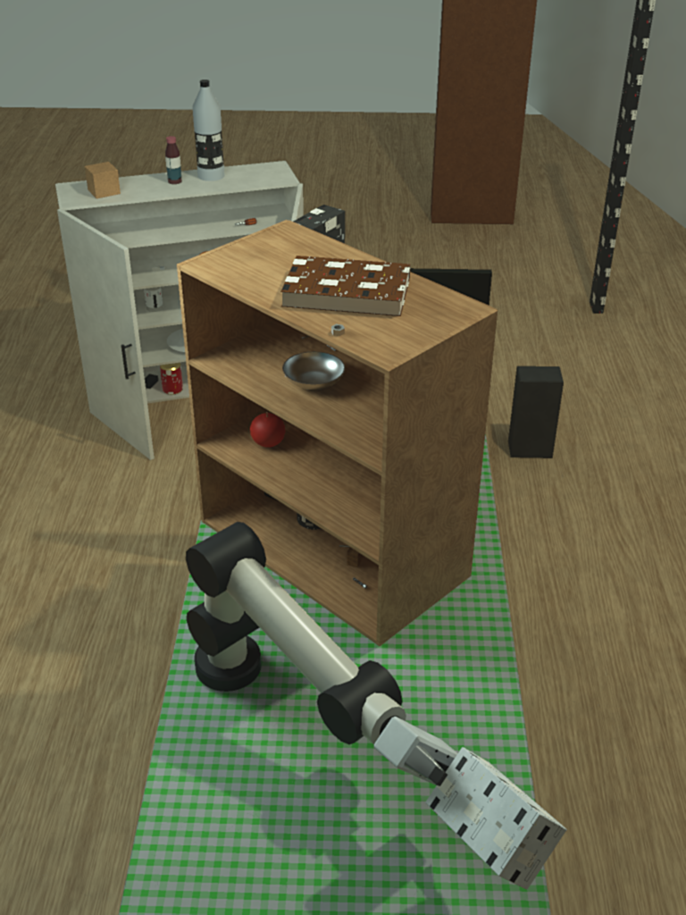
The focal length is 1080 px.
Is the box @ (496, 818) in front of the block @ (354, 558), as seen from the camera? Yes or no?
Yes

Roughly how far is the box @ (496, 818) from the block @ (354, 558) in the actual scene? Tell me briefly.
Estimated: 0.79 meters.

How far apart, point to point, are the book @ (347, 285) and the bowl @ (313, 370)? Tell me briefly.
About 0.24 meters.

